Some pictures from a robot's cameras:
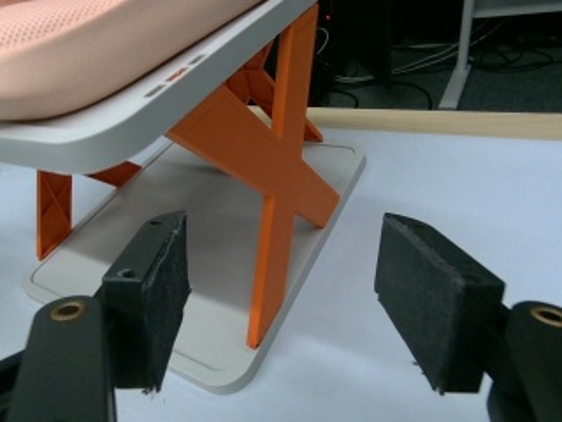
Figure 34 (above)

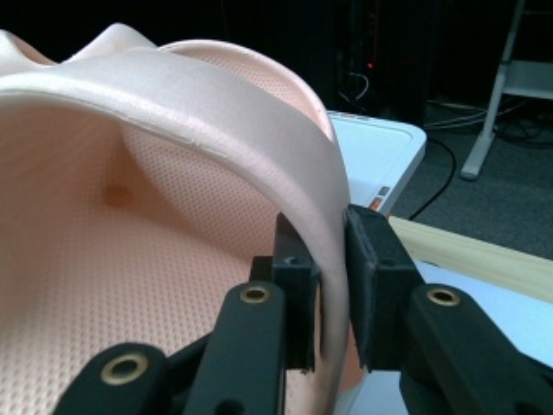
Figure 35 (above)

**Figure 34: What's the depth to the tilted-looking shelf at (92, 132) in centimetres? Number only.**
11.4

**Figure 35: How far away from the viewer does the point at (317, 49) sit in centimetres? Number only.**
155.5

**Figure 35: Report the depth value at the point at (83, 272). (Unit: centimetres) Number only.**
15.9

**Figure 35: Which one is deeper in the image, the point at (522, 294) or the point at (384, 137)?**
point at (522, 294)

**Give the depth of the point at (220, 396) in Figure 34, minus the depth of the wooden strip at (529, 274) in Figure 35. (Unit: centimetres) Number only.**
-17.0

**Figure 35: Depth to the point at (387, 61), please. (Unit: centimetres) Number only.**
177.1

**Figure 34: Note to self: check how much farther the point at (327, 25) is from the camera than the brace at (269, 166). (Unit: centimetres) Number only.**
170.0

